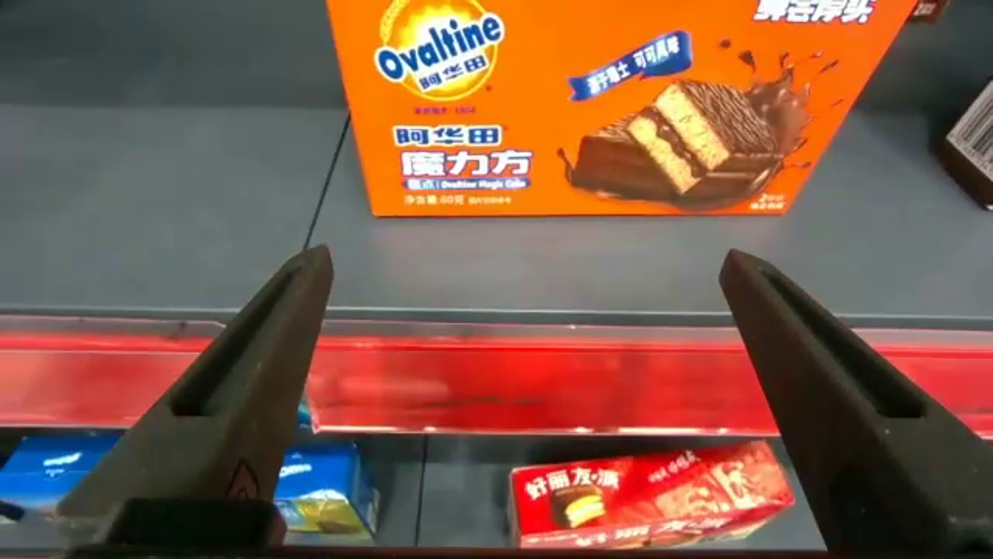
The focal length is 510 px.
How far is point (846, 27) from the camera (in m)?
0.162
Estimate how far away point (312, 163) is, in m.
0.245
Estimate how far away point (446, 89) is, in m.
0.176
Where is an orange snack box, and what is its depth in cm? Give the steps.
Position in the image: (605, 103)
Edges: (349, 108), (849, 108)
Apparent size = 849 − 349 = 500 px
True size ≈ 18.1 cm
Depth = focal length × true size / apparent size = 510 × 18.1 / 500 = 18.5 cm
